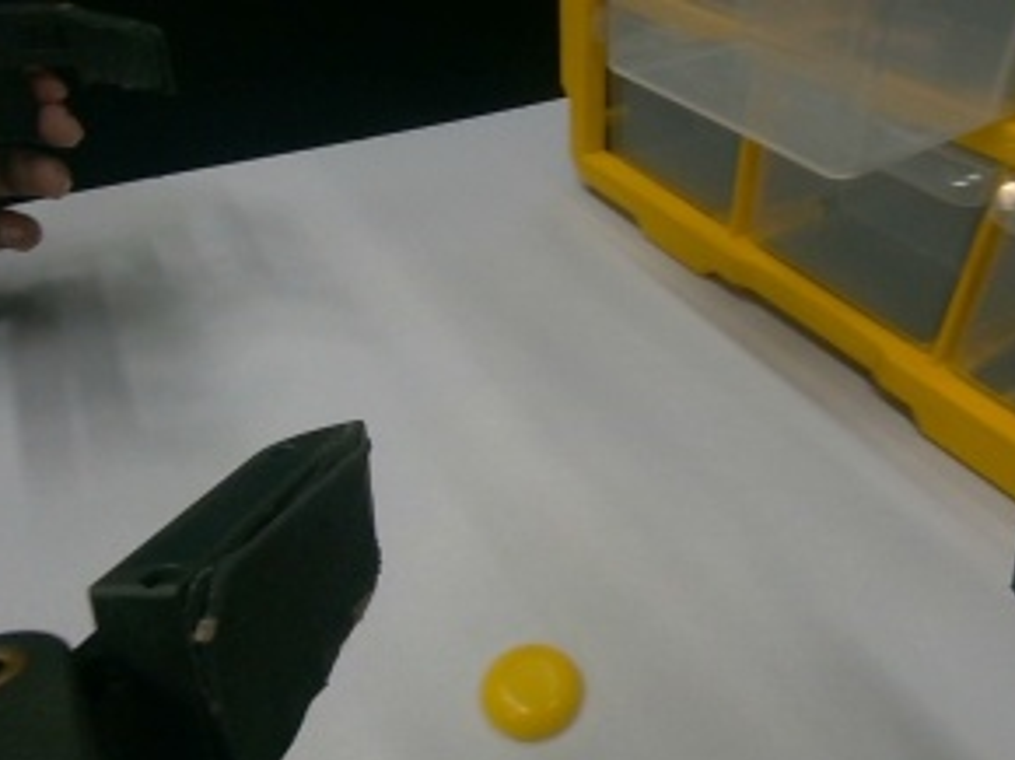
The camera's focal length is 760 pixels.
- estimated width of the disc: 30 mm.
